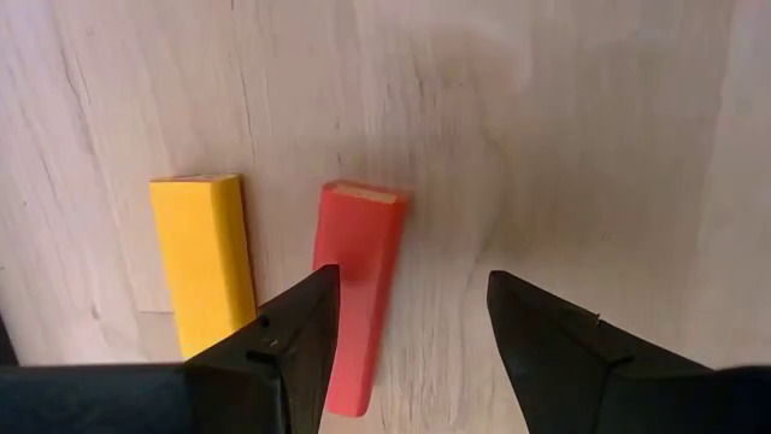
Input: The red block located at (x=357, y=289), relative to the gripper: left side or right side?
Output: Left.
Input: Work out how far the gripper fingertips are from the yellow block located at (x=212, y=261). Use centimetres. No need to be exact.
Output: 7 centimetres.
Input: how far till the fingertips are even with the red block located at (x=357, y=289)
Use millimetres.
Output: 7 millimetres.
